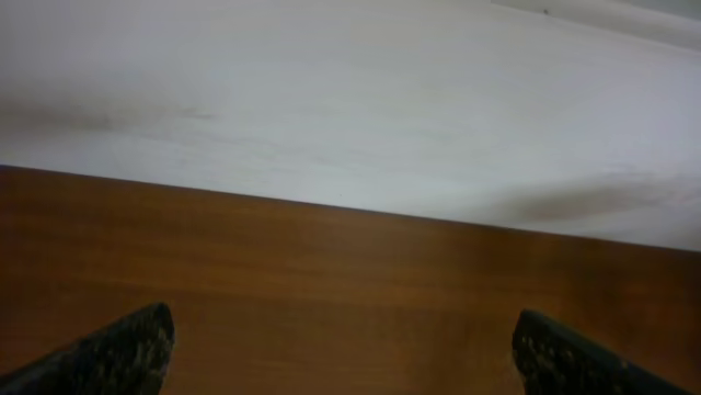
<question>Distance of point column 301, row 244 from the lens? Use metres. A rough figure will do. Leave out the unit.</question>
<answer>0.53</answer>
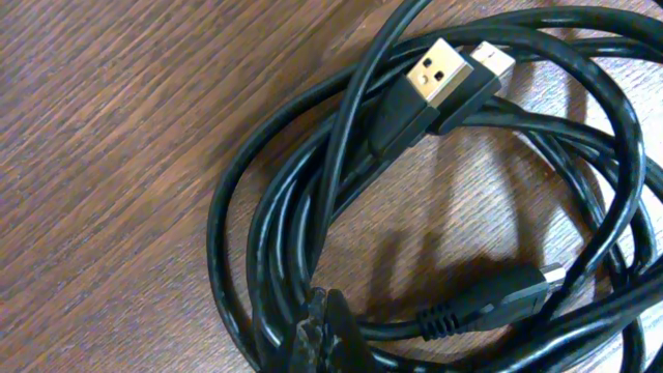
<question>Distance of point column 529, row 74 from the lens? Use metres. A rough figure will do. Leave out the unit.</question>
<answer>0.12</answer>
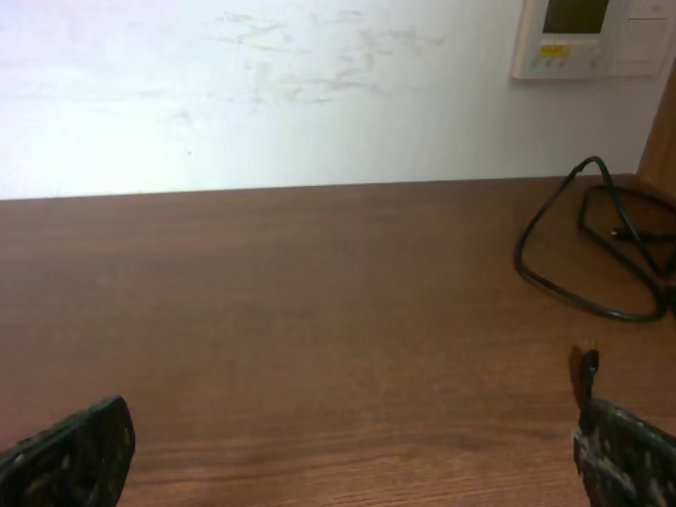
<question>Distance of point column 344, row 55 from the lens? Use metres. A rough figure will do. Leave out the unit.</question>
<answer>0.55</answer>
